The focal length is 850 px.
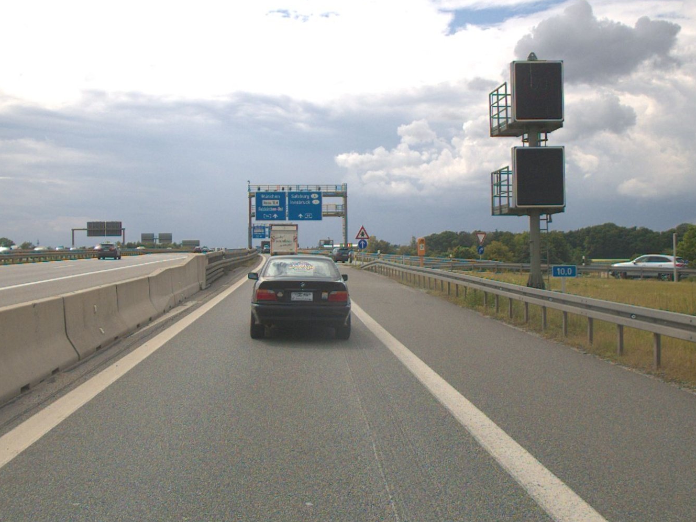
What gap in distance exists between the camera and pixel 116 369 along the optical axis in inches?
406

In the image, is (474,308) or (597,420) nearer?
(597,420)

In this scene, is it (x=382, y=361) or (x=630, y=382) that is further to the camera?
(x=382, y=361)

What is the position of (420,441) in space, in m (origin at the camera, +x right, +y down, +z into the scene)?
(0.58, 1.37, 6.81)

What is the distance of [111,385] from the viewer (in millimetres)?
9148

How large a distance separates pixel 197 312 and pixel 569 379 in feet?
35.6

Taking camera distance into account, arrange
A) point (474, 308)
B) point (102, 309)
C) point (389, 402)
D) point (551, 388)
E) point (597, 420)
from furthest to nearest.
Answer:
point (474, 308) → point (102, 309) → point (551, 388) → point (389, 402) → point (597, 420)

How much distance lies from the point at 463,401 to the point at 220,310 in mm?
12381

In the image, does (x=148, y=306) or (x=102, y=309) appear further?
(x=148, y=306)

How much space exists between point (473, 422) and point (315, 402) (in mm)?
1625

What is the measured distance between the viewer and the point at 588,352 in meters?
13.4

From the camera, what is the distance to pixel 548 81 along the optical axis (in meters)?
23.5

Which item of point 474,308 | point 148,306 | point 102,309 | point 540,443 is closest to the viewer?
point 540,443

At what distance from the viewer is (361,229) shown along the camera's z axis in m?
68.5

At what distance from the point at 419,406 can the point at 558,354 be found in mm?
5131

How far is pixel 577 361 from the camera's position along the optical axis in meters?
12.1

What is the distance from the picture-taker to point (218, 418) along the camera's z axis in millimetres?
7479

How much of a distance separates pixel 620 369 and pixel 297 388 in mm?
4642

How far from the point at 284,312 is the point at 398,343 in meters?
2.08

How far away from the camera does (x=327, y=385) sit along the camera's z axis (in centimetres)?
940

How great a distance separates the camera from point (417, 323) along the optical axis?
17.3 meters

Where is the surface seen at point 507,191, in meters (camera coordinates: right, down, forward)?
(4.47, -1.87, 23.92)

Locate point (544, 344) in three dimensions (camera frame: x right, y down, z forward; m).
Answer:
(3.22, 1.31, 14.10)
